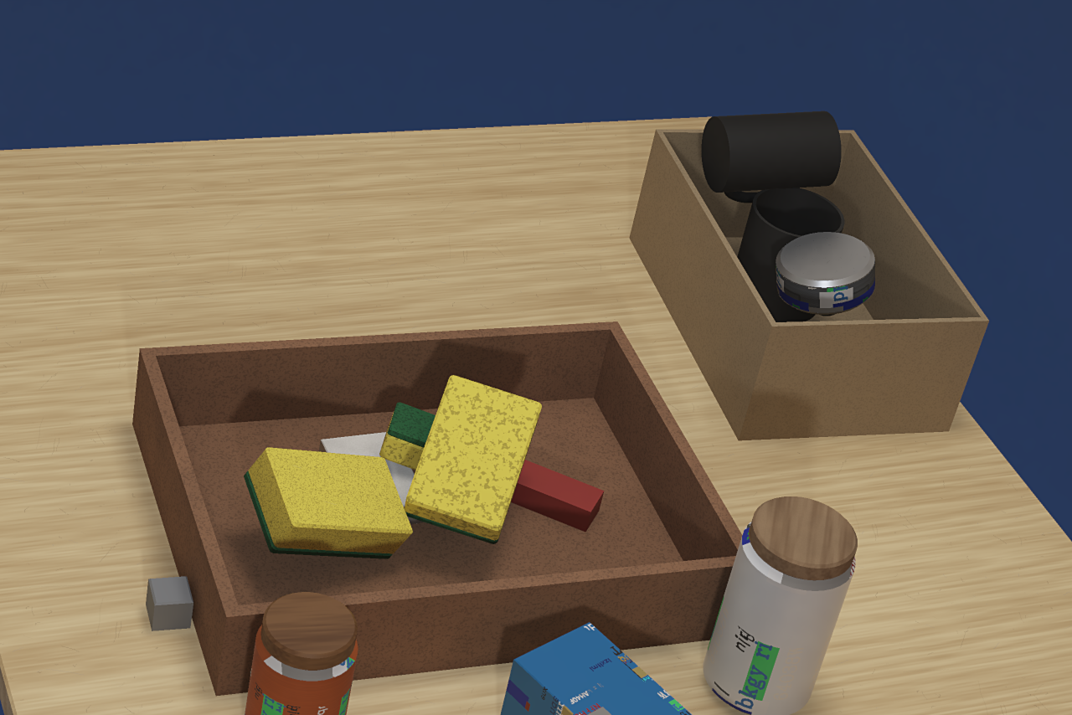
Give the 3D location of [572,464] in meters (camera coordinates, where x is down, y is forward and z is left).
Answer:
(0.087, 1.856, -0.030)

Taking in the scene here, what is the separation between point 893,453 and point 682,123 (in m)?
0.529

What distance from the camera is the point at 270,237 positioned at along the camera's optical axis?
80.47 inches

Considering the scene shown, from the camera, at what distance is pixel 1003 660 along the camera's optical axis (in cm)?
176.2

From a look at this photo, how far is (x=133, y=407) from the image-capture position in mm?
1818

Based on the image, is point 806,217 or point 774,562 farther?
point 806,217

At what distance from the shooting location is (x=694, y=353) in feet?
6.592

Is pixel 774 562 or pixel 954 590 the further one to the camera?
pixel 954 590

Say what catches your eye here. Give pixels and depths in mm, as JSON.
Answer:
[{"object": "sponge", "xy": [327, 504], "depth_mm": 1659}]

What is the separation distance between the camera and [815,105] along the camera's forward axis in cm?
440.7

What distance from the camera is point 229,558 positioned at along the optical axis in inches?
66.65

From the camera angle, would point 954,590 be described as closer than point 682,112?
Yes

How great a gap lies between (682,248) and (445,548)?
0.423 meters

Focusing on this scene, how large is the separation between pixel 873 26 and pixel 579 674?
3351 mm

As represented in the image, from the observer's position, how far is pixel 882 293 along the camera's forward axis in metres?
2.089

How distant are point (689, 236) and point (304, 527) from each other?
1.756 feet

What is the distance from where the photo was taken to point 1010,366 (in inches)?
149.61

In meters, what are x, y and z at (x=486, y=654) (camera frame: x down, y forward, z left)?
(0.214, 1.647, 0.036)
